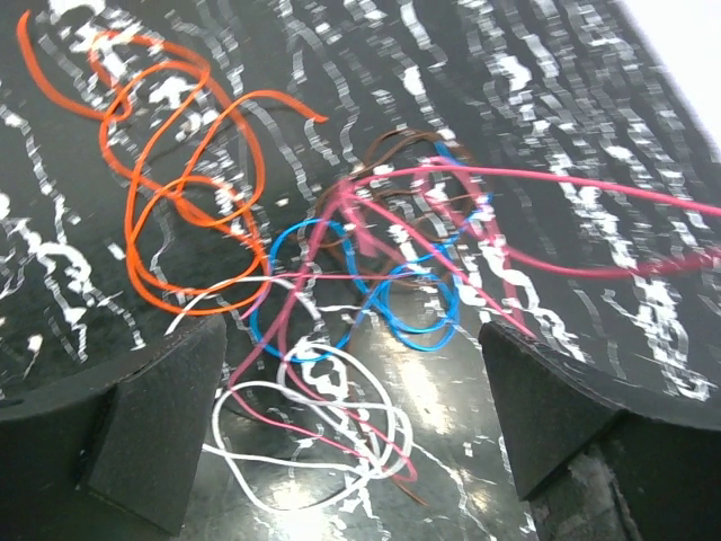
The spot at x=469, y=47 vs the spot at x=97, y=408, which is nearer the lens?
(A) the spot at x=469, y=47
(B) the spot at x=97, y=408
B
What's the camera depth reading for the spot at x=189, y=79?
(A) 63.7 cm
(B) 43.0 cm
(C) 19.7 cm
(D) 29.1 cm
D
From where this photo was taken, how far away is the spot at x=336, y=357?
(A) 27.0 cm
(B) 3.1 cm
(C) 6.4 cm
(D) 13.1 cm
A
